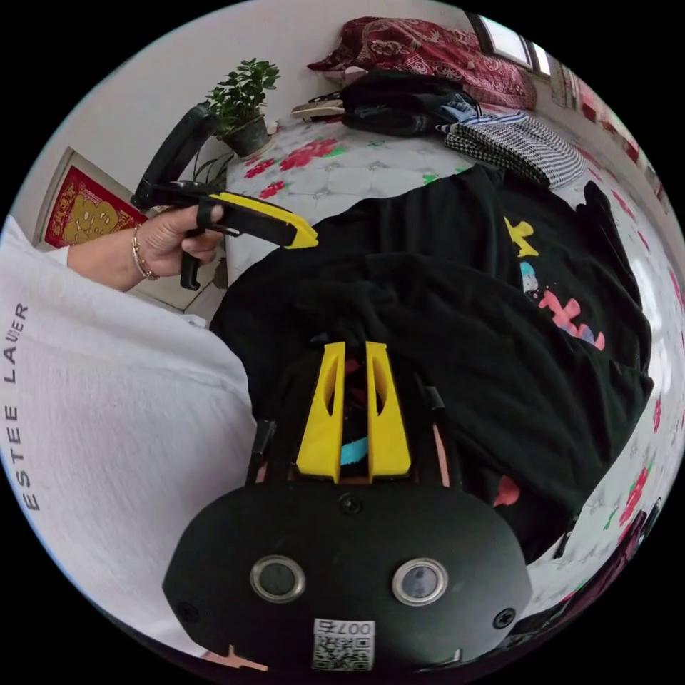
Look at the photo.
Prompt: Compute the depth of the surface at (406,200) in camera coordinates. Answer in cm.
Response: I'd say 25.1 cm.

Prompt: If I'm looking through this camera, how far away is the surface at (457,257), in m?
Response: Roughly 0.212 m from the viewpoint.

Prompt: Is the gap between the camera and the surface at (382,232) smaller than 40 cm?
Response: Yes.

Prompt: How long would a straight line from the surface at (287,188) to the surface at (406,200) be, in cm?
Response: Roughly 34.4 cm in a straight line.

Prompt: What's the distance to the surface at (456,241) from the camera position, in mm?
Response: It's roughly 215 mm from the lens.

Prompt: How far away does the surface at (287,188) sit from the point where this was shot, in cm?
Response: Around 40.8 cm.

